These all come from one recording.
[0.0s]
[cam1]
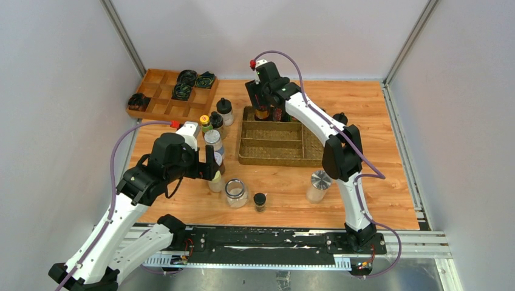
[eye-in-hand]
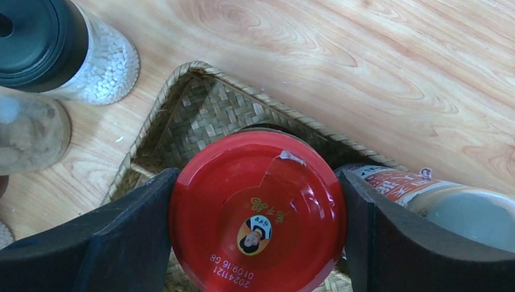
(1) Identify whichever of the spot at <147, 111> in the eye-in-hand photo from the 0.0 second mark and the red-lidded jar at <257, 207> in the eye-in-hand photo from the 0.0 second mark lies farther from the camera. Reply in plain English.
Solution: Farther: the spot at <147, 111> in the eye-in-hand photo from the 0.0 second mark
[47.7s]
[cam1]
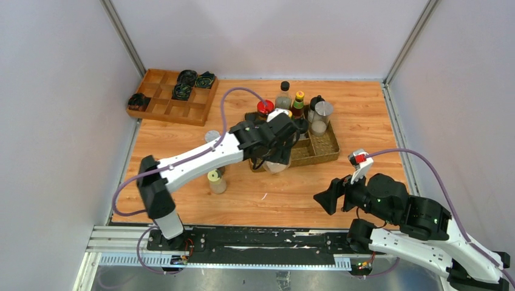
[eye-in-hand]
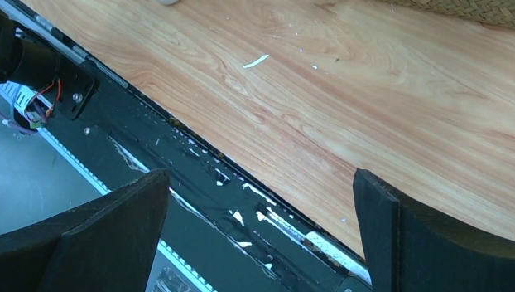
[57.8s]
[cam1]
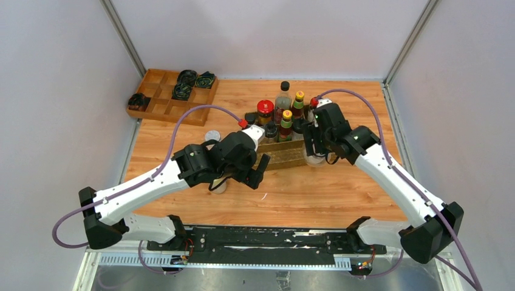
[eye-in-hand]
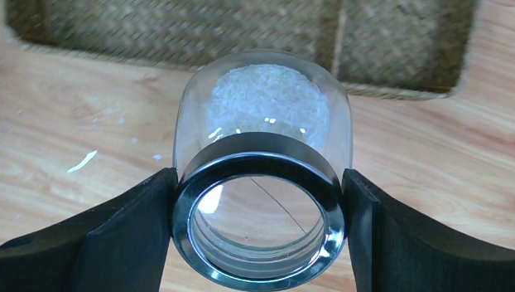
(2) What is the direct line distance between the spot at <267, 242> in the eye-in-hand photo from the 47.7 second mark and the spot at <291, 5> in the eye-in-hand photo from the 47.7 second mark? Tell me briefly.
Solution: Estimated: 26.6 centimetres.
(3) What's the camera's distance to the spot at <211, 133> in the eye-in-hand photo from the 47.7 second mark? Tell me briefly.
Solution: Estimated at 42.6 centimetres.
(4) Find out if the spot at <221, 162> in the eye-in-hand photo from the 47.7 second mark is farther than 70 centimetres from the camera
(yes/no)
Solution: no
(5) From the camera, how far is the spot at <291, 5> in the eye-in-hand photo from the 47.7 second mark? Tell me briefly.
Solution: About 40.5 centimetres.
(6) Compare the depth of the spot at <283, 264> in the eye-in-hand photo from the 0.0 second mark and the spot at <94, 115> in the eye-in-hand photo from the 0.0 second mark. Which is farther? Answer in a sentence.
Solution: That's the spot at <94, 115> in the eye-in-hand photo from the 0.0 second mark.
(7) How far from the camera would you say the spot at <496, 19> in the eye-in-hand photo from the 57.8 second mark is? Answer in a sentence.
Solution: Its depth is about 31.1 centimetres.
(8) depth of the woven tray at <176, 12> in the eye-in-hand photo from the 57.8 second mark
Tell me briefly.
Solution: Depth: 31.7 centimetres.
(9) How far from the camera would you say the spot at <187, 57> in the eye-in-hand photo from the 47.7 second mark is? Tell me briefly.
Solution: Approximately 45.6 centimetres.
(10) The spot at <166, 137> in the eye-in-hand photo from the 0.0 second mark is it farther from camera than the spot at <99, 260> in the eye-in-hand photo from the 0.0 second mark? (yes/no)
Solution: yes
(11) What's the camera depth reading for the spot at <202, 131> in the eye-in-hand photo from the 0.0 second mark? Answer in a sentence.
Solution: The spot at <202, 131> in the eye-in-hand photo from the 0.0 second mark sits about 29.2 centimetres away.
